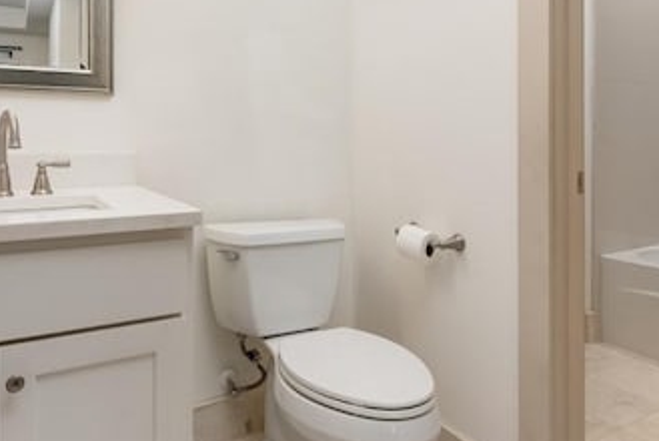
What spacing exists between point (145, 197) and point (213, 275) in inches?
16.4

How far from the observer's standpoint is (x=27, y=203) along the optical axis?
1.13m

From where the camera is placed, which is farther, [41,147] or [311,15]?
[311,15]

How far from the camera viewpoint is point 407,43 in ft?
5.11

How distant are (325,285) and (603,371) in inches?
57.3

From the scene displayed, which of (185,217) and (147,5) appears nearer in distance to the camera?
(185,217)

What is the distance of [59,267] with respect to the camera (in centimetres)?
86

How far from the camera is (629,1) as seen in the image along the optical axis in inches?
99.6

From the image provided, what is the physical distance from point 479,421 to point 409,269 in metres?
0.45

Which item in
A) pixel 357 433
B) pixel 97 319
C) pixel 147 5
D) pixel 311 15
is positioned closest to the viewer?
pixel 97 319

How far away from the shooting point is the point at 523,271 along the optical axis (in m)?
1.28

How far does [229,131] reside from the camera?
1576 millimetres

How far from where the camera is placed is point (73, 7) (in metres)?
1.27

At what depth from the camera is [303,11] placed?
5.45ft

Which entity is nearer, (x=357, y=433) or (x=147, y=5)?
(x=357, y=433)

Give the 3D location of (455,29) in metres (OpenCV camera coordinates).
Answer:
(0.35, -0.55, 1.40)

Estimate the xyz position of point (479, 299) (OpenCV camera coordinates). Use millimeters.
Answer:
(393, 199, 1440)

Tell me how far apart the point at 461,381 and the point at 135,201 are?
1033 mm

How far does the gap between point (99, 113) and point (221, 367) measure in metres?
0.89

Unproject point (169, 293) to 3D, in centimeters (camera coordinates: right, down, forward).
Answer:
(-32, 14, 99)

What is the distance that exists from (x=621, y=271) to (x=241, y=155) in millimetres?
1914

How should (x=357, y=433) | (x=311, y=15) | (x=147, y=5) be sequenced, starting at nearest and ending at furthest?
1. (x=357, y=433)
2. (x=147, y=5)
3. (x=311, y=15)

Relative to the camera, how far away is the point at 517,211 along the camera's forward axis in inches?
50.7
